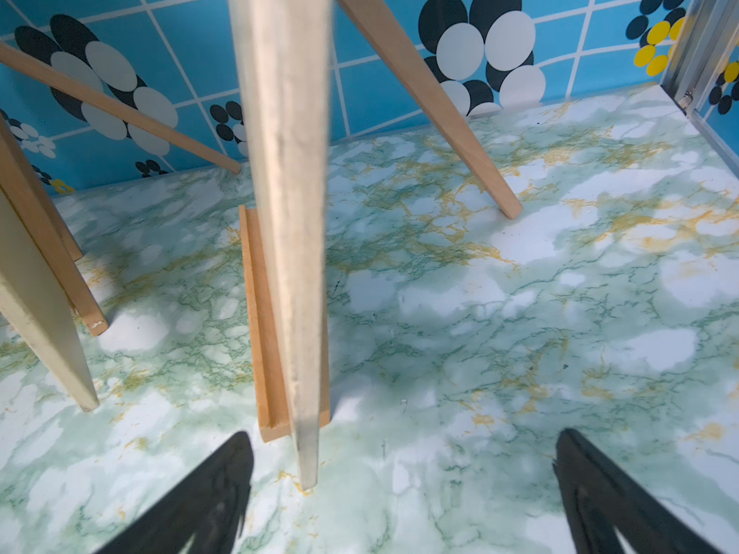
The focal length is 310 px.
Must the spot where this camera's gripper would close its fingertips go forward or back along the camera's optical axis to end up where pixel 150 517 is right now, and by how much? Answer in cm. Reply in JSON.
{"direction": "back", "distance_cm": 2.4}

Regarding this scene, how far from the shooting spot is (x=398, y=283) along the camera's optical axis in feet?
0.86

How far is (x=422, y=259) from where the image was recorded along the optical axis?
270 mm

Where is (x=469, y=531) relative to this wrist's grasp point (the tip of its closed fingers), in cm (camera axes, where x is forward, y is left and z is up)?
(6.9, -4.5, -7.9)

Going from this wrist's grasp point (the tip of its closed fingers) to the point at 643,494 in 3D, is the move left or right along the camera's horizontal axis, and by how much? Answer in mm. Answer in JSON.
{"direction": "right", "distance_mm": 49}

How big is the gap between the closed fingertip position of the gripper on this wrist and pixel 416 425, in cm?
11.4

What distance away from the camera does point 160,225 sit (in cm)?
40.8

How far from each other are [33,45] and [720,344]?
722mm

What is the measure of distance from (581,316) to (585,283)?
27 millimetres

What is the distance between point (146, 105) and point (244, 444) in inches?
19.80

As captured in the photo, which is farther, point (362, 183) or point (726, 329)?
point (362, 183)

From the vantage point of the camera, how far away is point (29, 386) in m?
0.32

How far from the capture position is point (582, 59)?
1.090 feet

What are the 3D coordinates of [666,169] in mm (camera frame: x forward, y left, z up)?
(251, -265, 90)

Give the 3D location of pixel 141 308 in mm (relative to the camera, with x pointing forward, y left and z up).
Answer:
(333, 227, -29)

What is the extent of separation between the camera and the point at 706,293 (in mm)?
190

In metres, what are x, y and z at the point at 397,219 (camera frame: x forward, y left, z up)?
(0.306, -0.030, 0.053)

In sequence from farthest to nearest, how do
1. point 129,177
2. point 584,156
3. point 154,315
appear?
1. point 129,177
2. point 154,315
3. point 584,156

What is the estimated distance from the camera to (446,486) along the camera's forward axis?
178mm

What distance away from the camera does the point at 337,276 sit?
28.6cm

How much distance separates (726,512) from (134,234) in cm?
56.0

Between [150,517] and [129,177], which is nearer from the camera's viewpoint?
[150,517]

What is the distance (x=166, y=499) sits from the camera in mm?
76

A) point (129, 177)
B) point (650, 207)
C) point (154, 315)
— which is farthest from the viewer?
point (129, 177)

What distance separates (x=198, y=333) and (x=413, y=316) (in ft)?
0.64

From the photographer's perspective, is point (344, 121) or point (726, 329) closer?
point (726, 329)

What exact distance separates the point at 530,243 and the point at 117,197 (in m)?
0.55
